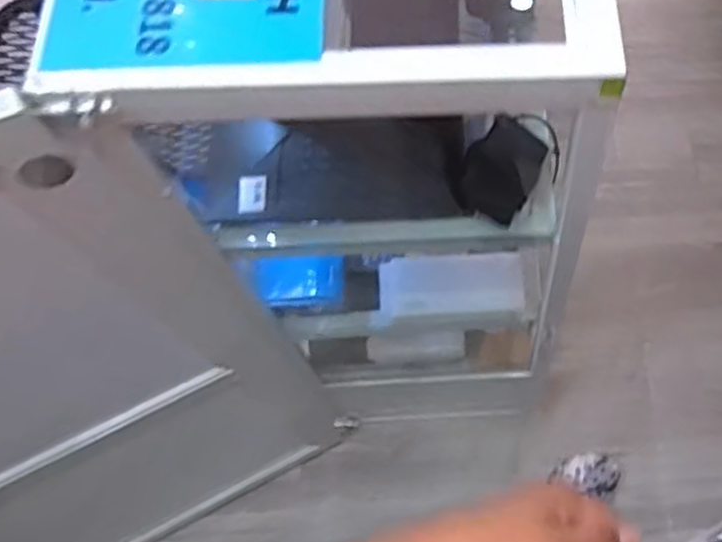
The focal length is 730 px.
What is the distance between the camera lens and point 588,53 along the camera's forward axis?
501 millimetres

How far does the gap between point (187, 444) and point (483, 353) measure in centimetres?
57.4

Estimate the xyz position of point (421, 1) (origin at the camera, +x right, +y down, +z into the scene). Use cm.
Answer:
(8.9, -34.4, 93.8)

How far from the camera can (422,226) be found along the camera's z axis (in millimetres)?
748

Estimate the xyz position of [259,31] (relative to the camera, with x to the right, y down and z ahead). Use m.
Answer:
(-0.062, -0.170, 0.551)

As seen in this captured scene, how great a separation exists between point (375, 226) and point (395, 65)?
9.92 inches

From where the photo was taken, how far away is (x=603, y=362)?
1433mm

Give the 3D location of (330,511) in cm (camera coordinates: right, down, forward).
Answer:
(-3.8, 45.8, 143.2)

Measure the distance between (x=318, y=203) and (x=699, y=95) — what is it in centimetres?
121.2

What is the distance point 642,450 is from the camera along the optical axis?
1.365 m

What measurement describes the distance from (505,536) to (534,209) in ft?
1.266

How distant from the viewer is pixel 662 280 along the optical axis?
55.81 inches

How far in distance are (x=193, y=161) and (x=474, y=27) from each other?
0.336m

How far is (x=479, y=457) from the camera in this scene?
1429mm

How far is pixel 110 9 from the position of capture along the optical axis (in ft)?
1.897

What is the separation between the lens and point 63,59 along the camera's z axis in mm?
565

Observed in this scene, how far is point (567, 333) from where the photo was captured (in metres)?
1.450
